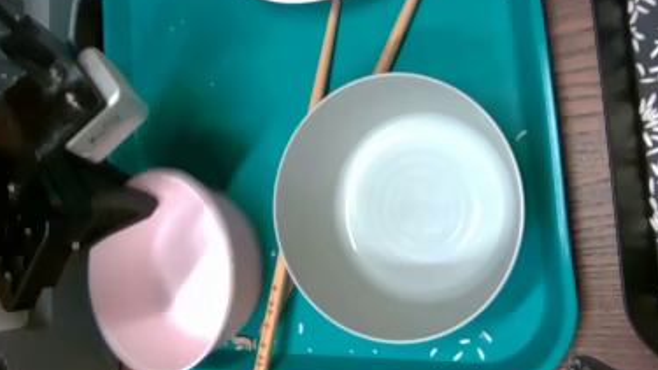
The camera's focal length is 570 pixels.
- What is the depth value of the surface at 460,207?
[a] 61.2 cm [b] 28.2 cm
- b
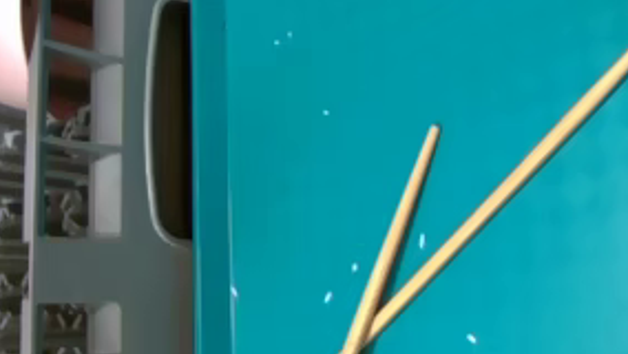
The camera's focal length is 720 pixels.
- What is the depth value of the surface at 522,89?
[a] 19.7 cm [b] 30.9 cm
- b
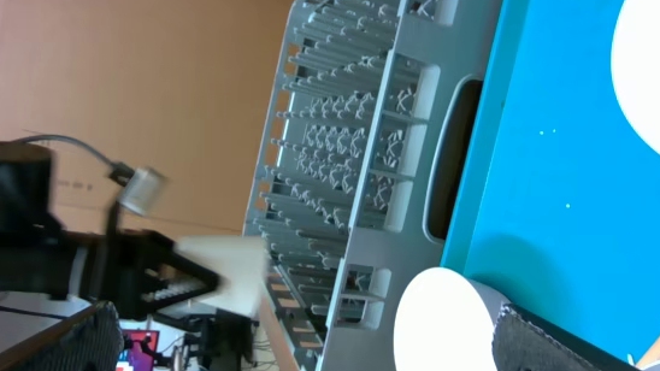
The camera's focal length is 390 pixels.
- What is the depth value of the surface at 134,366?
[a] 116.6 cm [b] 238.0 cm
- b
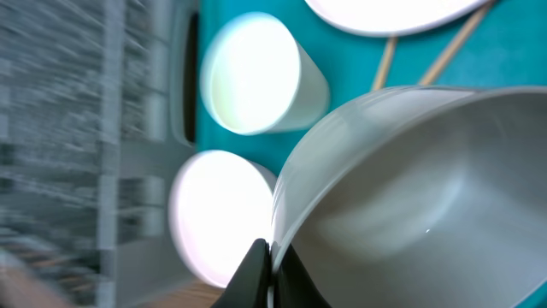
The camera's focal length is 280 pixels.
- What is the depth value of the surface at 14,129?
[a] 53.1 cm [b] 27.7 cm
- a
